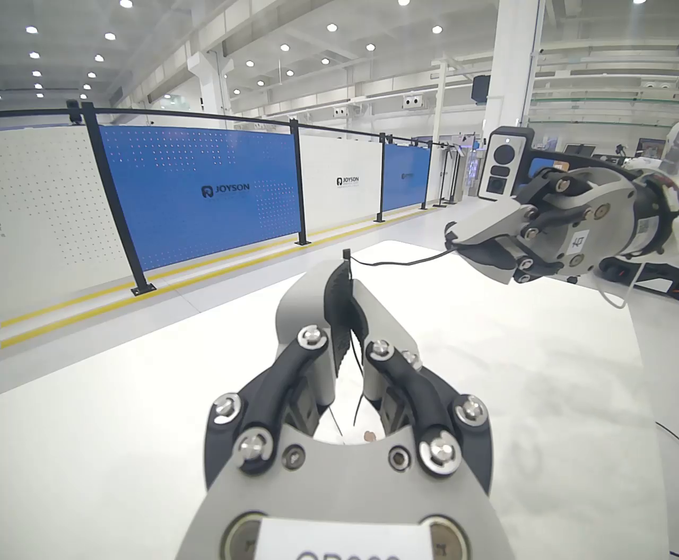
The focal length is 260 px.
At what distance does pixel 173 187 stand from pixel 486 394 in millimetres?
2081

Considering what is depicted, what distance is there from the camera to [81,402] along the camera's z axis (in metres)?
0.269

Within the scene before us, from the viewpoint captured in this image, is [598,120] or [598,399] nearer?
[598,399]

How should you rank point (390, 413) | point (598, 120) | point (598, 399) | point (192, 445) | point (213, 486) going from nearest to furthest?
point (213, 486)
point (390, 413)
point (192, 445)
point (598, 399)
point (598, 120)

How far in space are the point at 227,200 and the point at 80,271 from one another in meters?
1.047

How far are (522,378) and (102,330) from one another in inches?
76.56

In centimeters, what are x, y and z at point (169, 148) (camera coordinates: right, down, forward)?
(-115.3, -85.6, 159.1)

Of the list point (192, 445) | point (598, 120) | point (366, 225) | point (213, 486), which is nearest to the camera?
point (213, 486)

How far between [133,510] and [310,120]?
6.229m

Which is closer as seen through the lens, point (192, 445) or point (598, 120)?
point (192, 445)

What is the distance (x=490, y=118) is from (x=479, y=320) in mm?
4865

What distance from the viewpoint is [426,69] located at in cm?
468.6

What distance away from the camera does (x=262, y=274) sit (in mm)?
2102

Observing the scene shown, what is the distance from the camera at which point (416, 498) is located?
0.052 metres

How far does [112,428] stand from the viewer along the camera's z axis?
24.4 cm

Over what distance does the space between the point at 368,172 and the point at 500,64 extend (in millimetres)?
2803

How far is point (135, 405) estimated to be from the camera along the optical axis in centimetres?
27.0

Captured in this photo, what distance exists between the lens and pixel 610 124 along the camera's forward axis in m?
3.872

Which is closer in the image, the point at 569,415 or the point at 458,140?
the point at 569,415

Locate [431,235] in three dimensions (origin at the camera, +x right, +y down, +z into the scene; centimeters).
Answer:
(105.4, -54.8, 313.6)

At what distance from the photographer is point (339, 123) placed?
531.0cm

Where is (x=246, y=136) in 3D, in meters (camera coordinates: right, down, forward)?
(-0.787, -1.134, 1.960)

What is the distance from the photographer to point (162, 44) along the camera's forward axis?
3.847m
